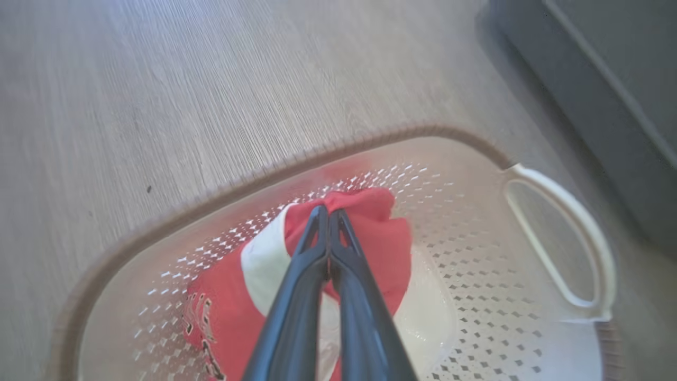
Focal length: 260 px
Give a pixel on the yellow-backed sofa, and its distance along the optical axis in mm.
not in this picture
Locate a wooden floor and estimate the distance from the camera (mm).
(158, 80), 348 mm
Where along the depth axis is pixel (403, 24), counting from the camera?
467 mm
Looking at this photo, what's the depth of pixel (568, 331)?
166 mm
